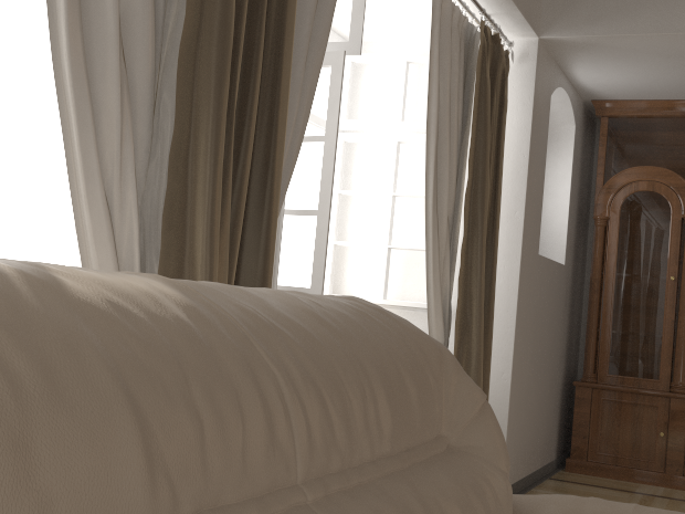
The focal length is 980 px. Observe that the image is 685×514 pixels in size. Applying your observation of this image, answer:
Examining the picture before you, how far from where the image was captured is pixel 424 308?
497 centimetres

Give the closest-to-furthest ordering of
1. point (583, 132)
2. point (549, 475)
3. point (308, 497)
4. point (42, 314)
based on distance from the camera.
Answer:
point (42, 314) → point (308, 497) → point (549, 475) → point (583, 132)

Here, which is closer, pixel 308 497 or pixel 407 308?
pixel 308 497

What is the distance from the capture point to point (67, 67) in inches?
74.3

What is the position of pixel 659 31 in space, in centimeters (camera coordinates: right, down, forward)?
(150, -107, 473)

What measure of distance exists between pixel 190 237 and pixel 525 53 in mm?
3205

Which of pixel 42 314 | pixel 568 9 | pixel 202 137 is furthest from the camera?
pixel 568 9

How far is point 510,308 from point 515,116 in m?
0.96

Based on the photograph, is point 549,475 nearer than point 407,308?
No

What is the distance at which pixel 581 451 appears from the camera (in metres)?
6.06

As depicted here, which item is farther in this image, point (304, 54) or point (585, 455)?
point (585, 455)

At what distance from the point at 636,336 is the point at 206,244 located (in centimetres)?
446

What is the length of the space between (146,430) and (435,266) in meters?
3.40

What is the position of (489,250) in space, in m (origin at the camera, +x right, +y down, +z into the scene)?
(0.69, -0.03, 4.68)

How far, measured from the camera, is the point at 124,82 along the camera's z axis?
2.03m

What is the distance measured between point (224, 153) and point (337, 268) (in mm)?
3015

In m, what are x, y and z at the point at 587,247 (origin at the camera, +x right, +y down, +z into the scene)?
(1.65, -0.07, 6.75)

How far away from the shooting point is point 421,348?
1755 millimetres

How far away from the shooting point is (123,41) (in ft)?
6.83

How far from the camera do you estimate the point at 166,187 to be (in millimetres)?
2275

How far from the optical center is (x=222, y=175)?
226cm

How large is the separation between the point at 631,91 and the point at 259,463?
17.5ft

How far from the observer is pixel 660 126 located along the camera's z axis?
6.10 meters
